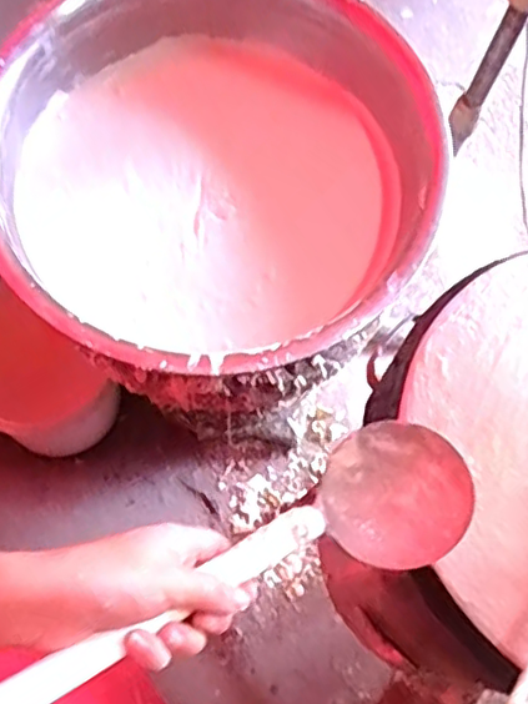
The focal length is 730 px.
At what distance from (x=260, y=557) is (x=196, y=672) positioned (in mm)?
1012

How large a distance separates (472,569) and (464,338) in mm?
186

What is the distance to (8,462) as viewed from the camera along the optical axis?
1.38 meters

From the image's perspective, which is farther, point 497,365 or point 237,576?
point 497,365

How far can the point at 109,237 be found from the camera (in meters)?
0.88

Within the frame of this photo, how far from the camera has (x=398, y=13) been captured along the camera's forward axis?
1949 millimetres

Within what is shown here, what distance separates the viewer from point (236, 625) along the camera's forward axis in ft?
4.35

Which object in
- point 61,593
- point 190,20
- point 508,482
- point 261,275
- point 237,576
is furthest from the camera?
point 190,20

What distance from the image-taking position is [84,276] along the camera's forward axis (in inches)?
33.90

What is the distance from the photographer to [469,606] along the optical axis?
0.53 meters

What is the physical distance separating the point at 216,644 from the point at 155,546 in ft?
3.42

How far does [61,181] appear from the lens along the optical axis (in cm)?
90.6

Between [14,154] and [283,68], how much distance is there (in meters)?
0.37

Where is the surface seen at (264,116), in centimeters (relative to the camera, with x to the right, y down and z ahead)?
(0.0, -31.9, 100.3)

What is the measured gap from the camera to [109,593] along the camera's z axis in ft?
1.11

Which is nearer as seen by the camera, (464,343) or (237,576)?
(237,576)

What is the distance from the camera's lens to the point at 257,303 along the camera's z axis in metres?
0.89

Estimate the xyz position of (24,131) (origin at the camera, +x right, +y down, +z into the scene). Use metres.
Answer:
(-0.293, -0.269, 0.895)

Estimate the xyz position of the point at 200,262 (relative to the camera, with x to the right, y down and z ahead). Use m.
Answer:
(-0.076, -0.106, 0.874)

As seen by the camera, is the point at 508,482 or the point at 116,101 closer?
the point at 508,482

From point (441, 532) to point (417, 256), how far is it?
1.329ft

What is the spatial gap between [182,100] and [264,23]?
144mm

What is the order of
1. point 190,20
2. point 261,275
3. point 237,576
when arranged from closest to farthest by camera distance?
point 237,576, point 261,275, point 190,20
